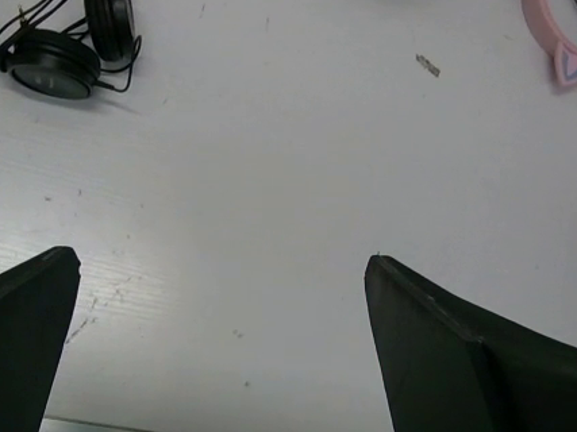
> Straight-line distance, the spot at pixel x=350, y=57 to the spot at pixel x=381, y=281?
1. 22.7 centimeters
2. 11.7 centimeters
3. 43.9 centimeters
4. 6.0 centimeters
3
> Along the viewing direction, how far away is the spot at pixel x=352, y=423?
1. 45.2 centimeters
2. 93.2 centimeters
1
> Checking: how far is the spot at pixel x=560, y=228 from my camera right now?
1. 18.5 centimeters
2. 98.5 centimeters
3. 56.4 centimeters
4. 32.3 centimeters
3
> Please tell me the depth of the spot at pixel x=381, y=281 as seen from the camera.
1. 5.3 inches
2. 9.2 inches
1
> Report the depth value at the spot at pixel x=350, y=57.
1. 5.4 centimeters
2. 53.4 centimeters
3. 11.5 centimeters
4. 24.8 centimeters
2
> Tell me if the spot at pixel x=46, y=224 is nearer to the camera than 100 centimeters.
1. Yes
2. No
1
